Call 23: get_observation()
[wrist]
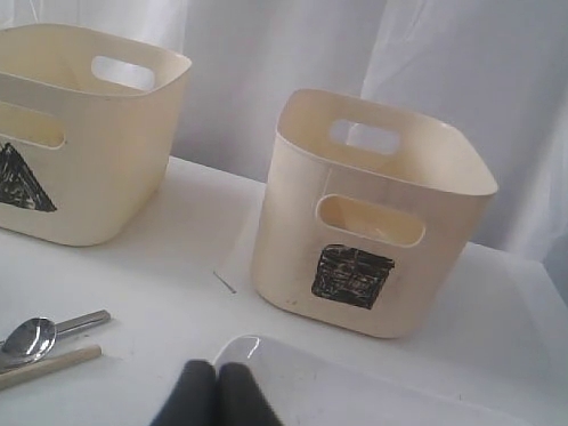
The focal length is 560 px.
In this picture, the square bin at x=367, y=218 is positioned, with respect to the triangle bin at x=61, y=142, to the right.
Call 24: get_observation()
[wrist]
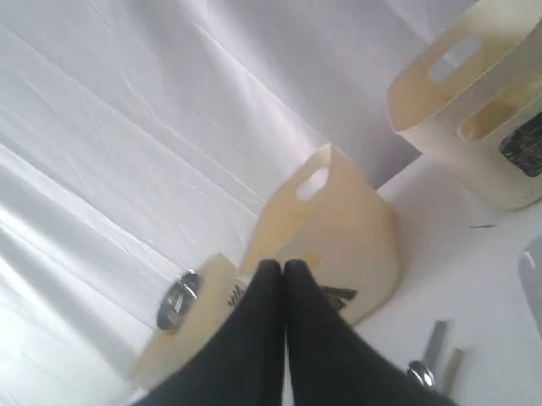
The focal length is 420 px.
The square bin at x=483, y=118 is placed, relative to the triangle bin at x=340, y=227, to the right in this shot.
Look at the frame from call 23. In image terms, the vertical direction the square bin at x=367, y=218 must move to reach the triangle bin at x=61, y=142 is up.
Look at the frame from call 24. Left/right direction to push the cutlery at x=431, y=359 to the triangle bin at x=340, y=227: left.
